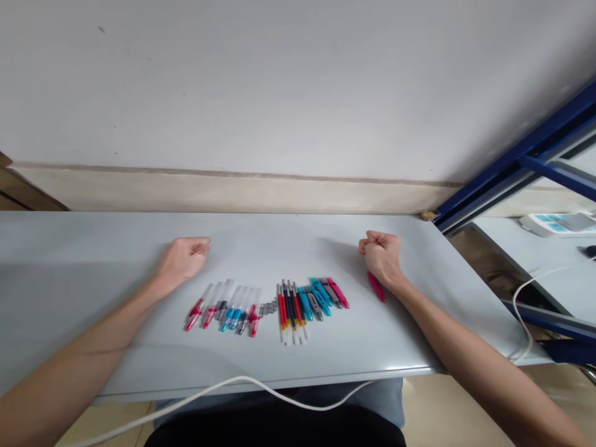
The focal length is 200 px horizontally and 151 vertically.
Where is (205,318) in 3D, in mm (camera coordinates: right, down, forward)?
(-139, 189, 295)

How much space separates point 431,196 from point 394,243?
0.251 meters

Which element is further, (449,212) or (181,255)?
(449,212)

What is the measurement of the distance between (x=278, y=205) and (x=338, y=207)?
150mm

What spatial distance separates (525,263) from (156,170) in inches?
33.22

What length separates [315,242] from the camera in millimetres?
433

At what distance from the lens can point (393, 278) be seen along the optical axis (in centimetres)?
32.1

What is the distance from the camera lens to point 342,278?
372mm

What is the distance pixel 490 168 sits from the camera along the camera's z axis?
39.3 centimetres

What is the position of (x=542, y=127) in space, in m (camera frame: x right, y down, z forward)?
(0.401, -0.210, 0.326)

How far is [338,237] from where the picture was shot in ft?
1.493

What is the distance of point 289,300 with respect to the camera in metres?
0.327

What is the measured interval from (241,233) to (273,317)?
8.98 inches

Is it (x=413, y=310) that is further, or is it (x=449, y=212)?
(x=449, y=212)

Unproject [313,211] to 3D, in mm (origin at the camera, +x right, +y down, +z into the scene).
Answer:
(40, -41, 505)

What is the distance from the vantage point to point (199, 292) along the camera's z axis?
0.327m

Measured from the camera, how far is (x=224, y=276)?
13.95 inches

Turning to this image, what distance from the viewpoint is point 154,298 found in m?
0.286

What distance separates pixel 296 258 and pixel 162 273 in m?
0.224

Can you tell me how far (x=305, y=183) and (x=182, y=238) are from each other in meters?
0.270
